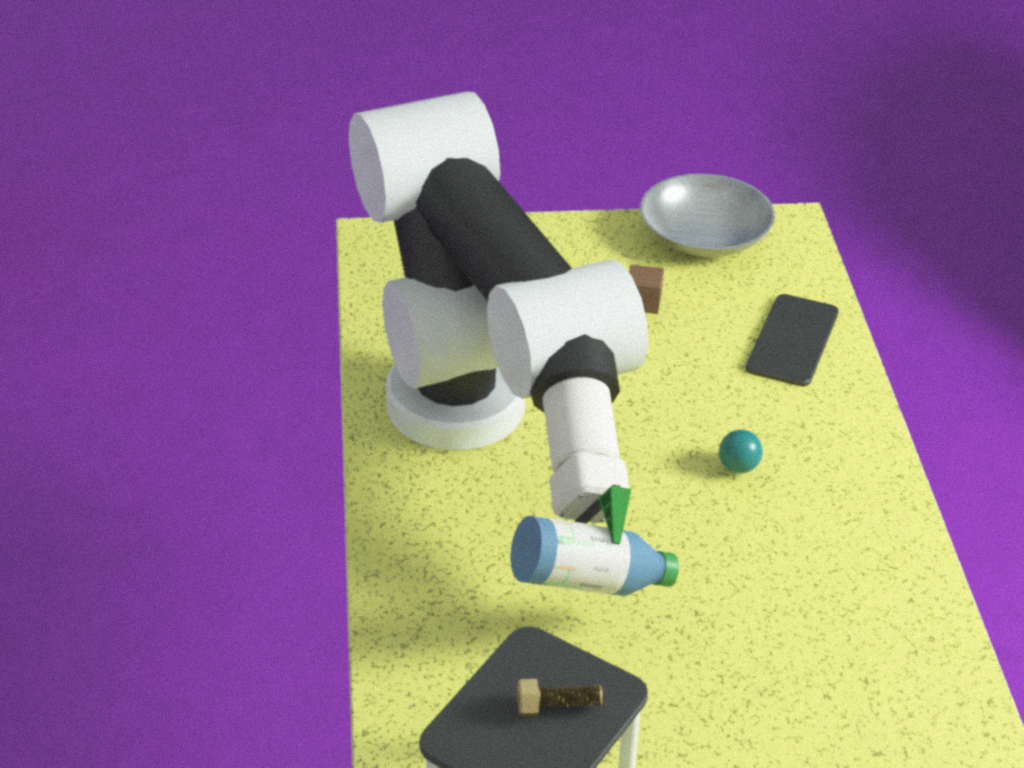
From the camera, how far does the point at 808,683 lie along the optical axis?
1583 millimetres

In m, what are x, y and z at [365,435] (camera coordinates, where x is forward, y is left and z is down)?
(1.820, 0.144, 0.051)

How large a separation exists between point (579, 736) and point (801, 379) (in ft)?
2.088

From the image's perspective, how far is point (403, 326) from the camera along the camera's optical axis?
1.754 m

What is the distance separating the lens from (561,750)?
135.4cm

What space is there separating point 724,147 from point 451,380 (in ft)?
6.918

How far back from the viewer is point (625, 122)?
12.610 ft

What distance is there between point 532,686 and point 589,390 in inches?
13.31

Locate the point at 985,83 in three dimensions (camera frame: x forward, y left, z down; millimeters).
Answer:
(4000, -1021, -648)

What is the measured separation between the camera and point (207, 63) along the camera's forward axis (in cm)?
399.5

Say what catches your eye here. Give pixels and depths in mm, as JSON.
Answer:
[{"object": "bottle", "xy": [587, 558], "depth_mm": 1529}, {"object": "ball", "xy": [740, 451], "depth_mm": 1760}]

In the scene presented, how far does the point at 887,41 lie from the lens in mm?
4135

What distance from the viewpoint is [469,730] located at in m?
1.367

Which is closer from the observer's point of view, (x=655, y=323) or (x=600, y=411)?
(x=600, y=411)

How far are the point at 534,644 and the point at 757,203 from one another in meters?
0.828

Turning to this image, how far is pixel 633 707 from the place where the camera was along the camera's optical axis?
1387 millimetres

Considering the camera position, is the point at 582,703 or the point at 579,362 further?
the point at 579,362

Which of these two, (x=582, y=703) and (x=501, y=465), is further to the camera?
(x=501, y=465)
